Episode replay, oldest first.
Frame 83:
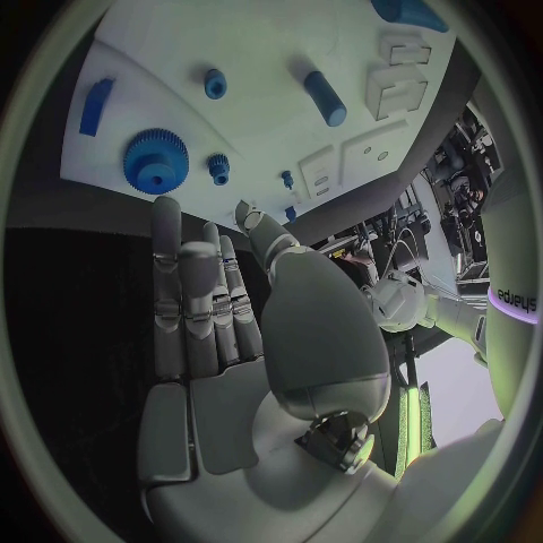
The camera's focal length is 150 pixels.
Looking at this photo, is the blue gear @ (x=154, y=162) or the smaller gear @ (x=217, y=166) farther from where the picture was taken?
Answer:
smaller gear
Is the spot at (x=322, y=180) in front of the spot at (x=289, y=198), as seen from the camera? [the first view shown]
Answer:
yep
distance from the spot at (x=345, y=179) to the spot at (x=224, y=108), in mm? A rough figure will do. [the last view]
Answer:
233
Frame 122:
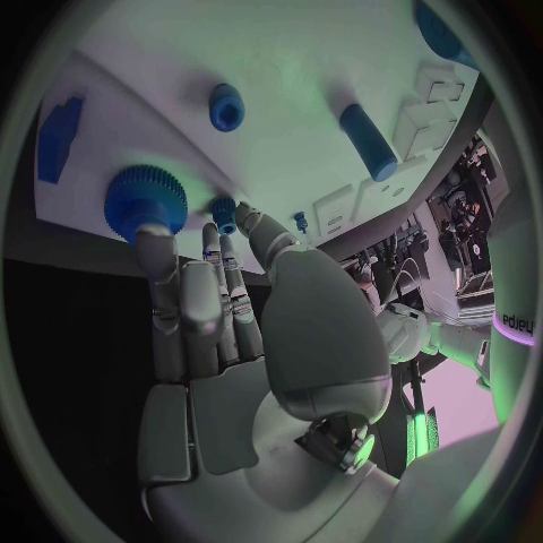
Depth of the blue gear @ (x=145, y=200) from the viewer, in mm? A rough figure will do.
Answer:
73
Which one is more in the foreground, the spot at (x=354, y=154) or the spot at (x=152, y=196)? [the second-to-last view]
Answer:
spot at (x=152, y=196)
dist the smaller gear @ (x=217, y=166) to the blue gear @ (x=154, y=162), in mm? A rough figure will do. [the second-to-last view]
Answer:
61
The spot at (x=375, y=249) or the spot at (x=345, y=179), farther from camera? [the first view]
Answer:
spot at (x=375, y=249)
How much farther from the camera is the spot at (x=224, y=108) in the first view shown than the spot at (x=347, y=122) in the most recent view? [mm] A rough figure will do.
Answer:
20
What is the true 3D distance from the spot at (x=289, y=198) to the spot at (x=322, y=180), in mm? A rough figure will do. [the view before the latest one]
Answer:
67
